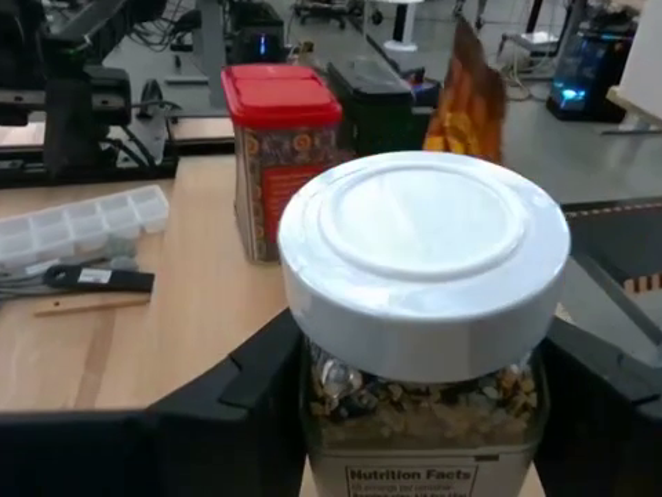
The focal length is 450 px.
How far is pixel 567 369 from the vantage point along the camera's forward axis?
0.070 m

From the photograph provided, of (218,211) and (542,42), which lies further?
(542,42)

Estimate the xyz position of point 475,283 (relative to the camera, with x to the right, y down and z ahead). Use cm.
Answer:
(2.0, 0.5, 6.0)

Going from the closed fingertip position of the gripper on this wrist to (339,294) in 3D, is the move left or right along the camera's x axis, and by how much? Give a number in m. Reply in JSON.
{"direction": "left", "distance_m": 0.018}

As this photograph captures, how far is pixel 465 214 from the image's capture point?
0.229ft

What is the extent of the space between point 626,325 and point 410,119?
155.1cm

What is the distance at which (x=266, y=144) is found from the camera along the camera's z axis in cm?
19.1

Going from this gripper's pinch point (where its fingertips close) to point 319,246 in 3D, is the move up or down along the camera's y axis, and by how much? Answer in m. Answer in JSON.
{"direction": "up", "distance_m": 0.018}

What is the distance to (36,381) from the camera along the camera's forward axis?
345 millimetres

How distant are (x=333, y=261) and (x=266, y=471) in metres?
0.032

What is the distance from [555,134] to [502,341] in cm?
291.4

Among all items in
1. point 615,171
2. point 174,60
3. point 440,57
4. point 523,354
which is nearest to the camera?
point 523,354

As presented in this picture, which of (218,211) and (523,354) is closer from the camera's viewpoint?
(523,354)

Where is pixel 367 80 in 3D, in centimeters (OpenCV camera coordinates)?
(1.8, -8.2, 21.8)

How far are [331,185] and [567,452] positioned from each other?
6.0 cm

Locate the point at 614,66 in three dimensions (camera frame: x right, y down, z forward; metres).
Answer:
(1.717, -1.101, 2.562)

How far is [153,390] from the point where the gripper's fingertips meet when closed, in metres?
0.113

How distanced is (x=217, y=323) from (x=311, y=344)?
12.7cm

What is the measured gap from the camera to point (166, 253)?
0.236m

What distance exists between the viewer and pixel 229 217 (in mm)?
261

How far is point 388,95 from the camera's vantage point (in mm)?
209

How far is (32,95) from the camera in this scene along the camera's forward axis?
14.91 inches

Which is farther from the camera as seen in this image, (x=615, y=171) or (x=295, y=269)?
(x=615, y=171)

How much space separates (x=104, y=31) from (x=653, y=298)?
176.8 cm

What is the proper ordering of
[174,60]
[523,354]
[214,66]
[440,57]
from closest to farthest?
[523,354]
[214,66]
[174,60]
[440,57]

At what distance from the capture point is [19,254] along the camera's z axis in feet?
1.378

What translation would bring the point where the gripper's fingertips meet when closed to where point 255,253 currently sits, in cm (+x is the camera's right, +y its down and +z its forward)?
(-5.6, -1.6, 11.9)
